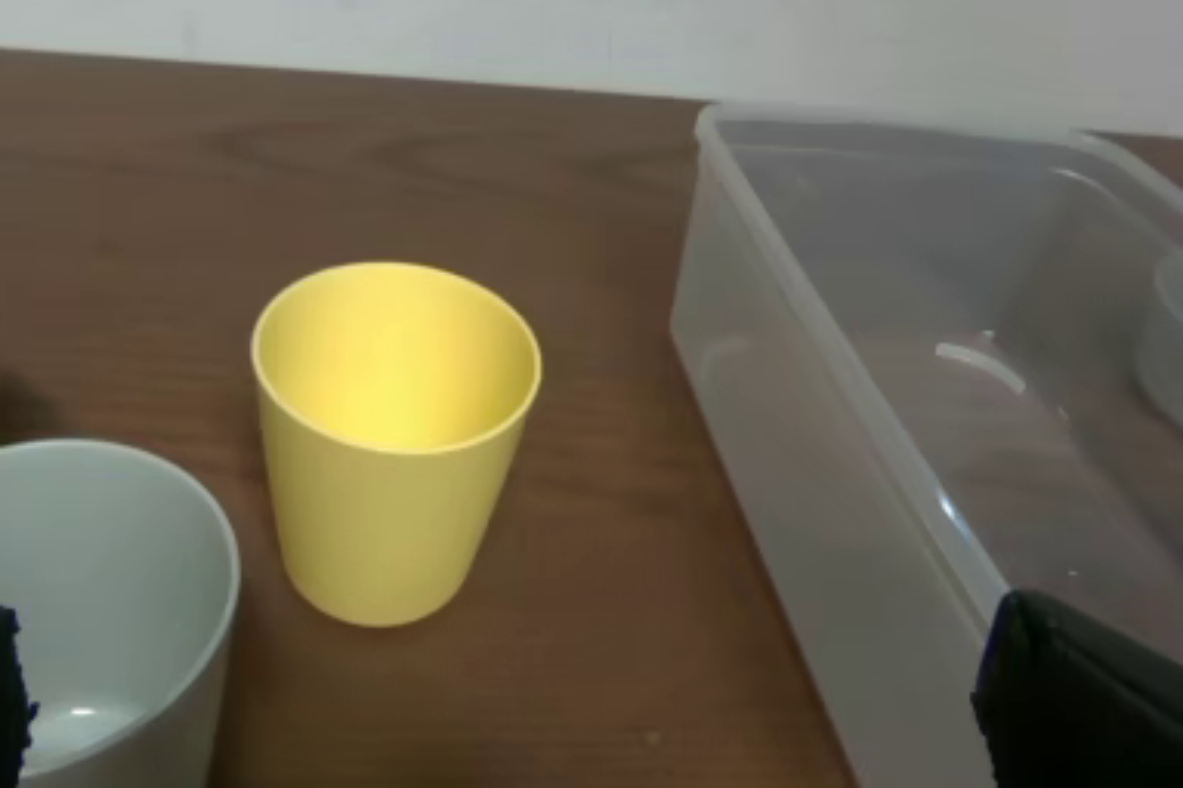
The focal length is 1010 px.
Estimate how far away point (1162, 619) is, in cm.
33.0
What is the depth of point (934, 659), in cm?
22.2
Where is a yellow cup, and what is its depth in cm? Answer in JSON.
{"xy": [390, 344], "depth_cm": 30.0}
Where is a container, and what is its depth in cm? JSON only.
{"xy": [918, 282], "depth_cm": 42.9}
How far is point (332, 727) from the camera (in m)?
0.265
